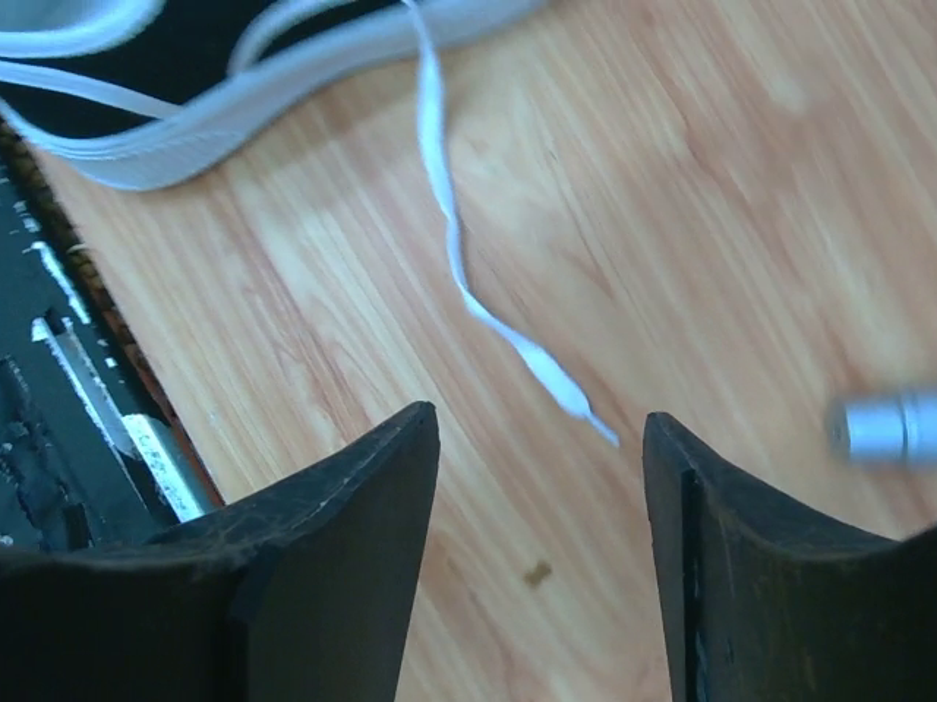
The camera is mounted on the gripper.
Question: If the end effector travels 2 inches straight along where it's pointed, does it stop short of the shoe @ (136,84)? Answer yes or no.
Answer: yes

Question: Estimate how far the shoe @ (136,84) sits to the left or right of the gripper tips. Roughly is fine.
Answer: left 5 inches

